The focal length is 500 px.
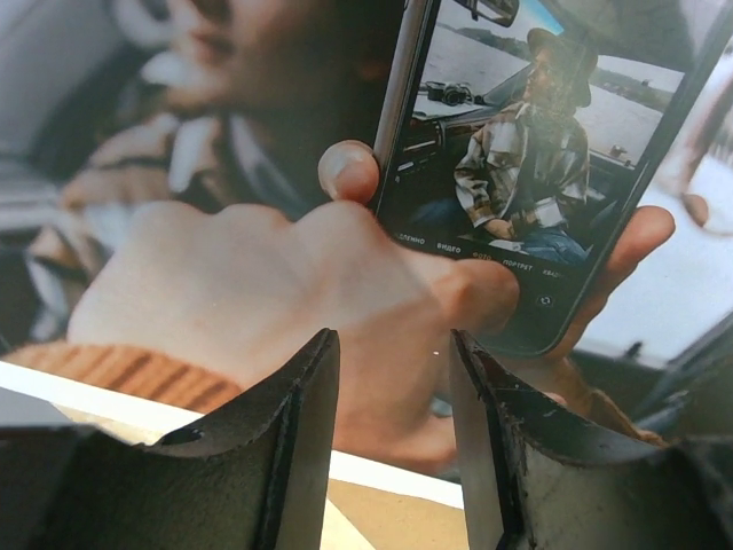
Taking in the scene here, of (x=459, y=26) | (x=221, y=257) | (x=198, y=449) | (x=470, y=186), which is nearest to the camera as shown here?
(x=198, y=449)

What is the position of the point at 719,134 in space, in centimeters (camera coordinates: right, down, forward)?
(8.7, -3.5, 11.6)

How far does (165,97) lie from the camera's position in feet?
0.431

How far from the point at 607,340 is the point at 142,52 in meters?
0.158

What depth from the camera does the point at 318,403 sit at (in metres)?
0.104

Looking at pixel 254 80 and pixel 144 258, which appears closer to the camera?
pixel 254 80

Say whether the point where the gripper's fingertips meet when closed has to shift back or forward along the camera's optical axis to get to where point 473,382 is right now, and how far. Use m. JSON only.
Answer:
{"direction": "back", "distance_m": 0.050}

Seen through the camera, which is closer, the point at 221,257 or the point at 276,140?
the point at 276,140

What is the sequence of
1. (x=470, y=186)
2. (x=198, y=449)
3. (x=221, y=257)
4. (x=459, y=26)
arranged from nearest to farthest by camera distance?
(x=198, y=449) < (x=459, y=26) < (x=470, y=186) < (x=221, y=257)

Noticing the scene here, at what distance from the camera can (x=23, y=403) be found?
21.5cm

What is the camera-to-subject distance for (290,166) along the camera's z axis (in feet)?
0.451

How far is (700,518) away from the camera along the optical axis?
0.100 feet

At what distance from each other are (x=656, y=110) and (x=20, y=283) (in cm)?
20.3

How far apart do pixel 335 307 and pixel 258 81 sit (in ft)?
0.238

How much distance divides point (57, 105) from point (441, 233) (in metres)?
0.110

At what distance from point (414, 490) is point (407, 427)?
0.139 feet

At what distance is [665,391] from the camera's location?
16.6 centimetres

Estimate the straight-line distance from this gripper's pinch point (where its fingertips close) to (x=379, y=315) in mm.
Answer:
16

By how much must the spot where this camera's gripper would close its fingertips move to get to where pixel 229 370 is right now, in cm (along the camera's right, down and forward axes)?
(-5.9, 1.6, 3.8)

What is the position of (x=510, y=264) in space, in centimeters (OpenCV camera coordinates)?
(4.3, -0.3, 14.5)

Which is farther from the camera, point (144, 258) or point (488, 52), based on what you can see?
point (144, 258)

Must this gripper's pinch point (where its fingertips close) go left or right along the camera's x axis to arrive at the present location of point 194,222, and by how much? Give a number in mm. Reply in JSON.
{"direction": "left", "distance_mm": 60}

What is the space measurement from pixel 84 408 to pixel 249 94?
0.157 m

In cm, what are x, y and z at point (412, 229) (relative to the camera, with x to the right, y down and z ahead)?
(1.4, -1.3, 14.3)

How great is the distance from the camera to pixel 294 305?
166mm

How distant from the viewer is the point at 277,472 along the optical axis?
0.071 meters

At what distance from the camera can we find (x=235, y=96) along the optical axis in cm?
12.8
